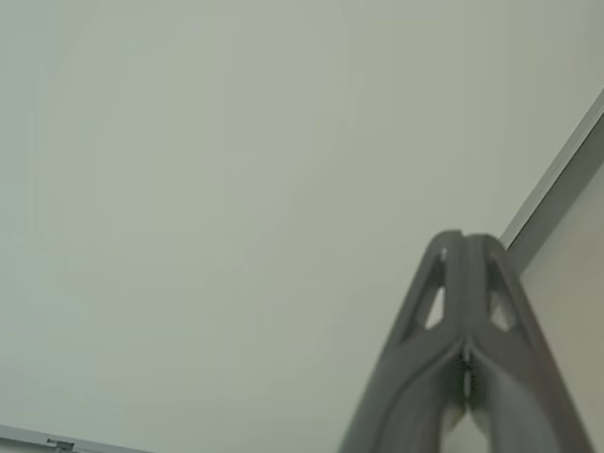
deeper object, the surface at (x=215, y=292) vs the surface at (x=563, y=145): the surface at (x=215, y=292)
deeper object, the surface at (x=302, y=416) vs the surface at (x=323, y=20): the surface at (x=302, y=416)
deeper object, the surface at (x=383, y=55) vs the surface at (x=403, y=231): the surface at (x=403, y=231)
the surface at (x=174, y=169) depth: 0.746m
